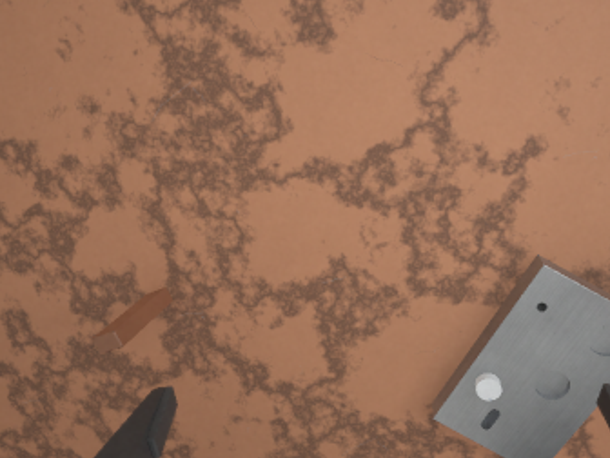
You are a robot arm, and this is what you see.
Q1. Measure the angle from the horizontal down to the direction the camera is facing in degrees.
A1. 69

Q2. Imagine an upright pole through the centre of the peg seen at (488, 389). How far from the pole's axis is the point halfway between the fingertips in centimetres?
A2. 12.8

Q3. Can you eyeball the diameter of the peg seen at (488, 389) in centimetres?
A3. 1.6

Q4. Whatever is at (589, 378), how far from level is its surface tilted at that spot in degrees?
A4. 0

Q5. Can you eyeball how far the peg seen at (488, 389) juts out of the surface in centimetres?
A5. 0.6

